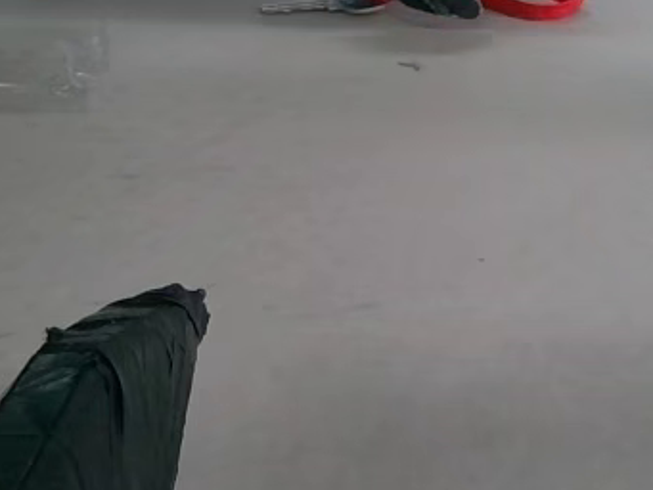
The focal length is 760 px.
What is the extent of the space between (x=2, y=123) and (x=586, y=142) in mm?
182

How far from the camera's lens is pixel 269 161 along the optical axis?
0.224m

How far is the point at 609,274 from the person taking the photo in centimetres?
19.7

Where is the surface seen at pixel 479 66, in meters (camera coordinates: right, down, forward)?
(0.056, -0.065, 0.273)

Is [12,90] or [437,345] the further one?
[12,90]

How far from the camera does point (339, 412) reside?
157 mm

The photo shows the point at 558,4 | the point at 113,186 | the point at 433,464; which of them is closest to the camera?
the point at 433,464

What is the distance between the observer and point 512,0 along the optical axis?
30.3 cm

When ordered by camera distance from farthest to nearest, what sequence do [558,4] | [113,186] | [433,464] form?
[558,4], [113,186], [433,464]

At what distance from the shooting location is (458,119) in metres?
0.248

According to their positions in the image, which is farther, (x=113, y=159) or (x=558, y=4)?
(x=558, y=4)

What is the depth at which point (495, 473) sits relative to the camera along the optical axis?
0.487 feet

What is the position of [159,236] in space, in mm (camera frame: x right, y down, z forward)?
(-42, -2, 197)

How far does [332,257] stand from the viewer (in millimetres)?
195

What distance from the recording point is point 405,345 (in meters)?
0.173

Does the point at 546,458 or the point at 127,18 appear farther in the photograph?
the point at 127,18

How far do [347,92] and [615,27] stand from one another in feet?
0.442

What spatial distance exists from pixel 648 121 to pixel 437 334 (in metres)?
0.136

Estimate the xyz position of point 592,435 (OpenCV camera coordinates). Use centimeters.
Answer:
(5.6, 4.0, 15.6)

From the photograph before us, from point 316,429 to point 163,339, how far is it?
0.072 meters

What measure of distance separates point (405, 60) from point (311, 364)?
0.144 meters

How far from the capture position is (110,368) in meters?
0.074
